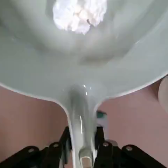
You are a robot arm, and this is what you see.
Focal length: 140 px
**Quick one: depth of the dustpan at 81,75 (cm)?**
Around 16.9 cm.

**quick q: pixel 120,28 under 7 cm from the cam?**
No.

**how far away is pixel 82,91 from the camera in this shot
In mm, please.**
157 mm.

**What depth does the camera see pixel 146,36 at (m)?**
0.156 m.

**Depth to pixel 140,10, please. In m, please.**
It's 0.152 m away.

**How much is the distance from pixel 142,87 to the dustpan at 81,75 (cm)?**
Around 7.4 cm, point to point.

